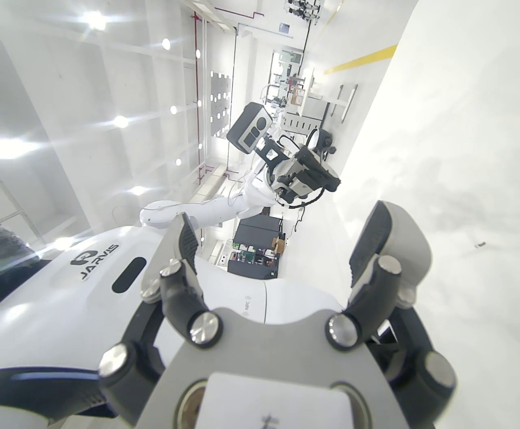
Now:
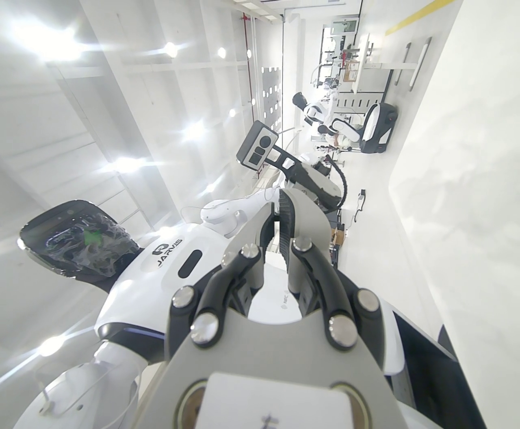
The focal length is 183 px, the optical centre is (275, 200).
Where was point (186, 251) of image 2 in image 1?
[125, 259]
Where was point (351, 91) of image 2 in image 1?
[296, 113]
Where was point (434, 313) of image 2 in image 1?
hidden
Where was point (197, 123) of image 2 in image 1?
[126, 113]
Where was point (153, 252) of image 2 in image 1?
[73, 261]
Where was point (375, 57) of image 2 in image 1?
[315, 89]
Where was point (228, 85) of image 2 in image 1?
[171, 79]
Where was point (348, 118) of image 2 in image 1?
[292, 137]
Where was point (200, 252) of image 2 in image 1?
[143, 259]
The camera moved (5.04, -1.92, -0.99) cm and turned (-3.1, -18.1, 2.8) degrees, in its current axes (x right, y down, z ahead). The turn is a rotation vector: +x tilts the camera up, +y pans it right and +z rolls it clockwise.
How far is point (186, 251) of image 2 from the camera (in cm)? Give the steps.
In image 1: (125, 259)
Lens distortion: small
With the camera's turn undone = (125, 259) rotated by (3.1, 18.1, -2.8) degrees = (207, 244)
Disparity in x = 207 - 186 = 21 px
Pixels from centre = 207 - 275 = -68 px
Depth = (focal length * move right - pixels from centre * move ahead) / disparity = (183 * 5.04 - (-68) * (-0.99)) / 21 = (922.32 - 67.32) / 21 = 855 / 21 = 40.7 cm
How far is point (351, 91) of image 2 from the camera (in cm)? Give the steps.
In image 1: (296, 113)
Lens distortion: small
With the camera's turn undone = (296, 113) rotated by (3.1, 18.1, -2.8) degrees = (355, 89)
Disparity in x = 355 - 351 = 4 px, too small to triangulate
Depth by eye ~ 279.0 cm
